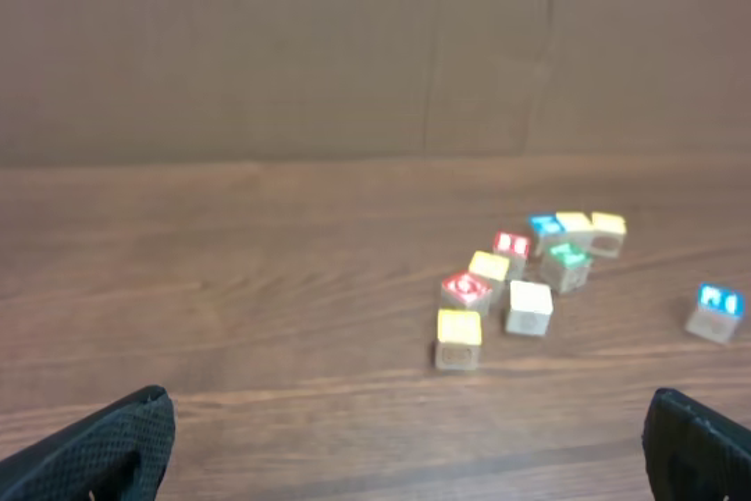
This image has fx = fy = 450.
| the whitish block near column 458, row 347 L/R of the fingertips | Right. |
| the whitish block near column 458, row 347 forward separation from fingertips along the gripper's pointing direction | 7.1 inches. |
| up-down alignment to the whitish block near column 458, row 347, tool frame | Down: 4.9 inches. |
